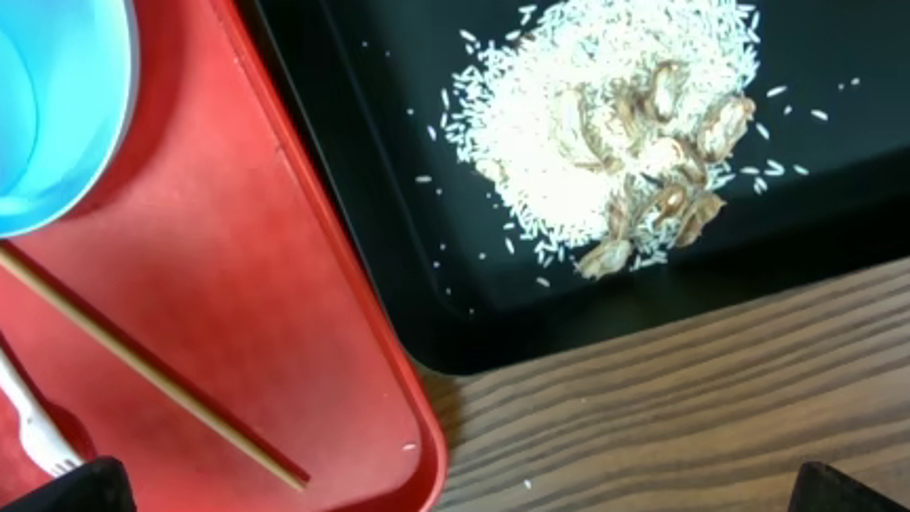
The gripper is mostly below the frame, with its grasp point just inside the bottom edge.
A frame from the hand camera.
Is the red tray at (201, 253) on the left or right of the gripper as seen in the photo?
Left.

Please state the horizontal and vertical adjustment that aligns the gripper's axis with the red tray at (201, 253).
Shift 124 millimetres to the left and 68 millimetres down.

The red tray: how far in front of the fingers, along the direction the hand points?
About 219 millimetres along the axis.

